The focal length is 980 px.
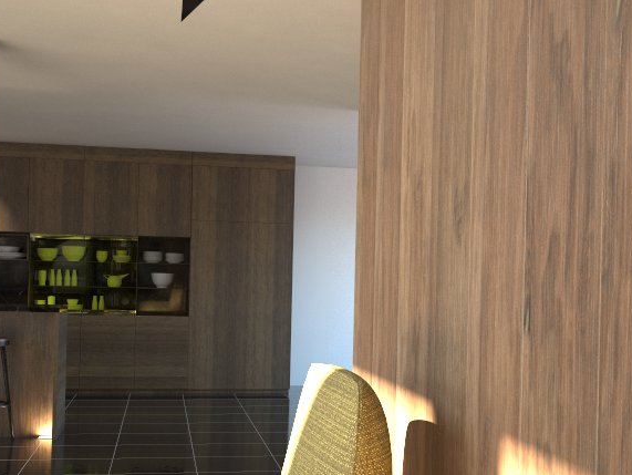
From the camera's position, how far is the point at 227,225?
11.1 metres

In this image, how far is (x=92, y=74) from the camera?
7030 millimetres

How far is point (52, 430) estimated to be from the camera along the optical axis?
25.4 ft

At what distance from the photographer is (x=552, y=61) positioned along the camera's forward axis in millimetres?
1542

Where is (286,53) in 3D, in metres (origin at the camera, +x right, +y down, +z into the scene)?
(-0.18, -1.14, 6.16)

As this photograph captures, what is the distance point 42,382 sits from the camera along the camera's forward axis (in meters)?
7.92

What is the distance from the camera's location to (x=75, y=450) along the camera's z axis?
7311 mm

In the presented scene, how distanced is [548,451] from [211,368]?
31.7 ft

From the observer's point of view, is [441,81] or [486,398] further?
[441,81]

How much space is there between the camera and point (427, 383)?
2.20 m

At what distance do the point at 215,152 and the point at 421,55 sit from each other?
8826mm

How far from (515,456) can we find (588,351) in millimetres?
346

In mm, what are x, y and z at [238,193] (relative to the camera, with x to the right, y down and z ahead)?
(-861, -492, 11104)

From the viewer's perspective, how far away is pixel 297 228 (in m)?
12.1

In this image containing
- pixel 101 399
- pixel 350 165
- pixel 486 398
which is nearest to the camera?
pixel 486 398

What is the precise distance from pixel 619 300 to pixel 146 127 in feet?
27.8

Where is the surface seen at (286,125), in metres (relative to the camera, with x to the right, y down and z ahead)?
(-0.27, -1.01, 9.01)

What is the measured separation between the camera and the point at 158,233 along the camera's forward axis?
35.9ft

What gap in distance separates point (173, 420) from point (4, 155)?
12.2ft

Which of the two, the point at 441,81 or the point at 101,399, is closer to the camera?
the point at 441,81

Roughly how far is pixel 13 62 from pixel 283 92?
1904 millimetres

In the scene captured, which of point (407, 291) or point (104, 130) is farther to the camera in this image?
point (104, 130)

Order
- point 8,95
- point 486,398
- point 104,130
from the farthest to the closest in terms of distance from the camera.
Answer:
point 104,130 > point 8,95 > point 486,398
